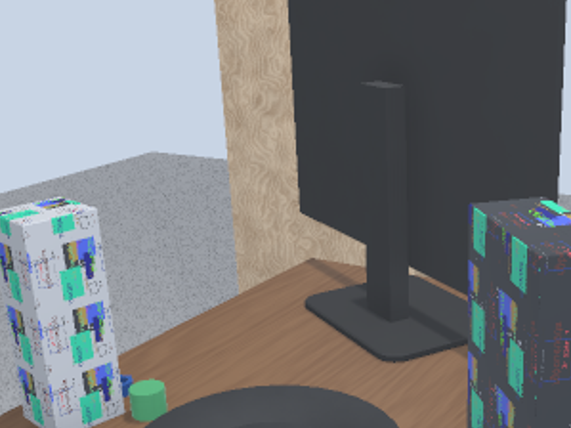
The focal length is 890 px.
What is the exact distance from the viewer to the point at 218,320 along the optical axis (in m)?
1.09

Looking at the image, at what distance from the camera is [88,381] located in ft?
2.75

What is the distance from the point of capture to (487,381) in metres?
0.70

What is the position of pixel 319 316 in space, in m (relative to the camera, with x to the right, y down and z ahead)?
(0.042, 0.125, 1.071)

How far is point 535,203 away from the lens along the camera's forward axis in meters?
0.70

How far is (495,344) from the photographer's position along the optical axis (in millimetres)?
679

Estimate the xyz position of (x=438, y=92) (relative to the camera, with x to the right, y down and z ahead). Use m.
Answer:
(0.157, -0.123, 0.910)

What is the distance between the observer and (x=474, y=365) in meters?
0.73

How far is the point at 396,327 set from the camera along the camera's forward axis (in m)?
1.01

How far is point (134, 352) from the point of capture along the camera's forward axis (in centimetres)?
101.4

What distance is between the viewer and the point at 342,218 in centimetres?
115.3

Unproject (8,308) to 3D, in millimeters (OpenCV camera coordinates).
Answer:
(-258, 89, 840)
